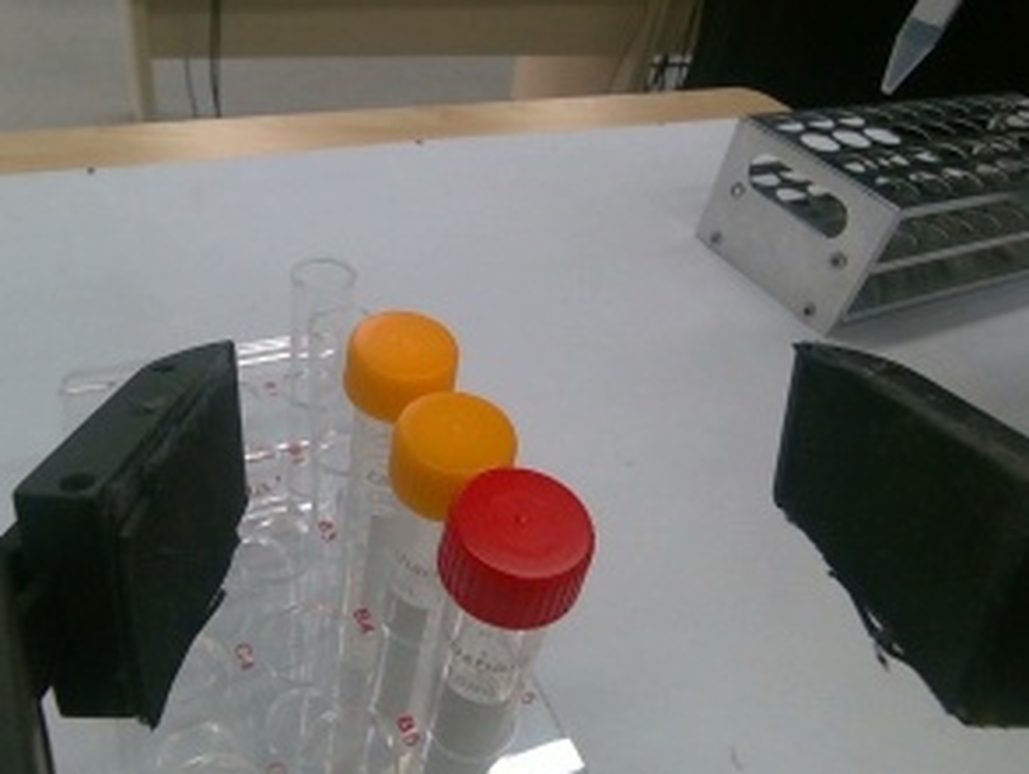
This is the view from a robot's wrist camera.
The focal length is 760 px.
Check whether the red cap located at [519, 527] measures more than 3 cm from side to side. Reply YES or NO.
NO
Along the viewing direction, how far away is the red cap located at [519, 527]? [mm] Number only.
104
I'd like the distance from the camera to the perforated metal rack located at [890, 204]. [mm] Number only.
337
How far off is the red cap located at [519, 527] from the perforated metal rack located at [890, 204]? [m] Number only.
0.317
